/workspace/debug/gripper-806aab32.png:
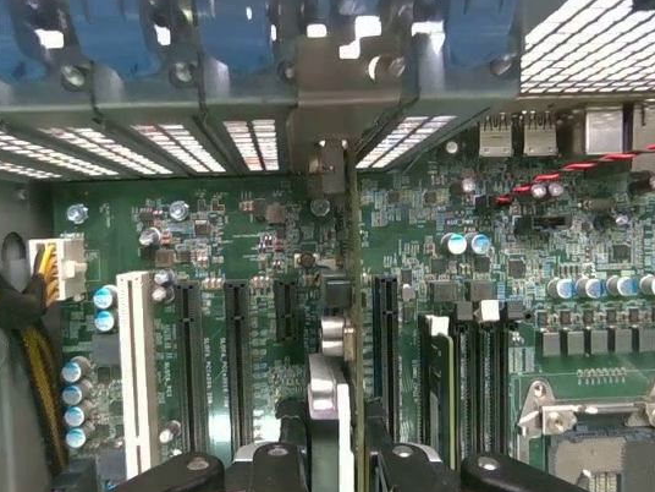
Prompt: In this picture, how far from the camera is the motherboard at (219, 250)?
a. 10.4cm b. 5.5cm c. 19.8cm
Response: c

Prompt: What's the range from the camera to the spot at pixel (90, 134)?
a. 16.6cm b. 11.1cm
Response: b

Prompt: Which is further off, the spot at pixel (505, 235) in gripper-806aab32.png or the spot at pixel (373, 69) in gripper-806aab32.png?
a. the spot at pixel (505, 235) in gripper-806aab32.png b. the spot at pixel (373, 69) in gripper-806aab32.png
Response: a

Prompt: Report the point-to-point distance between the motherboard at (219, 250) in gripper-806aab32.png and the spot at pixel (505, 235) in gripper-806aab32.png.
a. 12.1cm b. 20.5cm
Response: a

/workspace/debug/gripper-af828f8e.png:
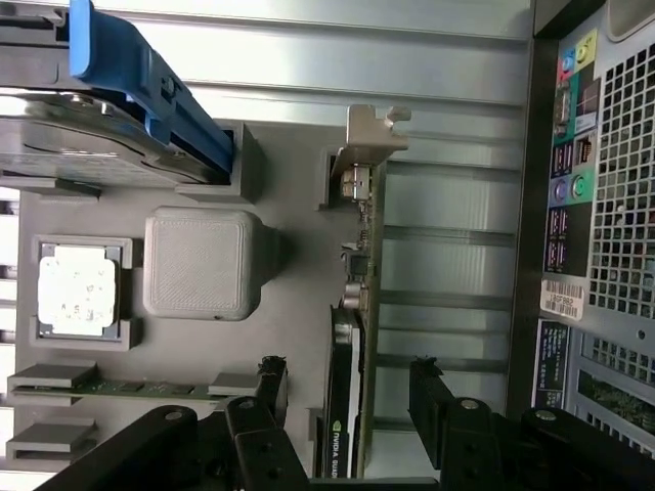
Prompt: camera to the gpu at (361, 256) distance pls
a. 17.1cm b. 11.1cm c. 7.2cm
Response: a

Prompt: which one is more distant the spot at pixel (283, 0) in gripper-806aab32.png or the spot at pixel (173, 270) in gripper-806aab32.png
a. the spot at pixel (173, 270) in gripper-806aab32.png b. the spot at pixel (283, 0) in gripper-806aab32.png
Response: a

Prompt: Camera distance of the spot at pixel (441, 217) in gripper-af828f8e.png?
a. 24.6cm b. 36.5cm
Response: a

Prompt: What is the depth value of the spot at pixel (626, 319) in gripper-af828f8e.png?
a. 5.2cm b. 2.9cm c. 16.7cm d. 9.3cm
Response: c

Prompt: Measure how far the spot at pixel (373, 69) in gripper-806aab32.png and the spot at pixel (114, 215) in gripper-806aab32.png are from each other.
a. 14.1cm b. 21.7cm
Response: a

